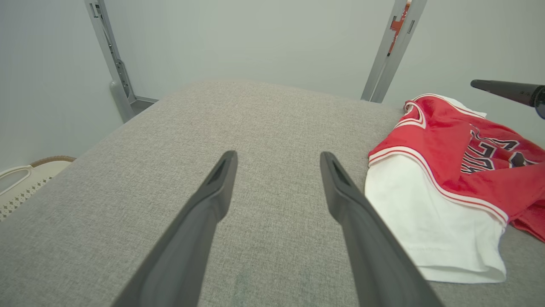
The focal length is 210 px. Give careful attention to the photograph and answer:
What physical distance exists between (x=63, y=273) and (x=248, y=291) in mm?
150

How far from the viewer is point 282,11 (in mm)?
639

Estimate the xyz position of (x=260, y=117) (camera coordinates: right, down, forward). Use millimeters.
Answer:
(-18, -46, 330)

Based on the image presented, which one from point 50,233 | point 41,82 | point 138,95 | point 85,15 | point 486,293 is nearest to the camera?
point 486,293

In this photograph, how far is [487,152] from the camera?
290 mm

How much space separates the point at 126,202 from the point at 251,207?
0.125m

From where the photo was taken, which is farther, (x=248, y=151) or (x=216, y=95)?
(x=216, y=95)

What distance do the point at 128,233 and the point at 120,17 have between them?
0.924 meters

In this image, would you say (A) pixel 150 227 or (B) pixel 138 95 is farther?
(B) pixel 138 95

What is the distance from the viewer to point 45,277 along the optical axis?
0.503ft

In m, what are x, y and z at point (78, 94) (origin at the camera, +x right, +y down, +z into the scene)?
(-0.557, -0.149, 0.580)

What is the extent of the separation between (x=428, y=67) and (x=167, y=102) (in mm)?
740

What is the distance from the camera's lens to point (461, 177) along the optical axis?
23.3cm

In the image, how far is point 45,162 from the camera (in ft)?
1.719

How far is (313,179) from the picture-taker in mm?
235

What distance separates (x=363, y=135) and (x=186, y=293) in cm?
30.1

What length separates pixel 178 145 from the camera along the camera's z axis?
27.2 centimetres

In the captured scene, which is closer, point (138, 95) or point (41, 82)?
point (41, 82)

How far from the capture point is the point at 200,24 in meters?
0.716

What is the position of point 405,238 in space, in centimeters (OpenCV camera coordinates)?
(12.1, 8.4, 18.4)

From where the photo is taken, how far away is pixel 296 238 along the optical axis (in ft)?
0.610

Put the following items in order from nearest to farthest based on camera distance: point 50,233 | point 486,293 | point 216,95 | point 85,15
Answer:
1. point 486,293
2. point 50,233
3. point 216,95
4. point 85,15

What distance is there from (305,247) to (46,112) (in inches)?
28.28
